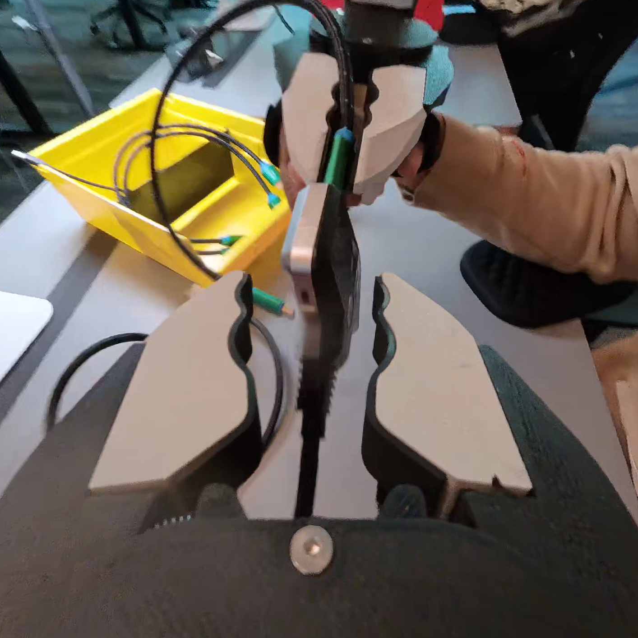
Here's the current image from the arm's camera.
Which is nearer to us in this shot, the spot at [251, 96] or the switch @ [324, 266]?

The switch @ [324, 266].

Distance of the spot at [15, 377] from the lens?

37.5 centimetres.

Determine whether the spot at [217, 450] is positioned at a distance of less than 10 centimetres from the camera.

Yes.

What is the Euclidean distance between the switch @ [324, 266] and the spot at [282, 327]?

27.7 centimetres.

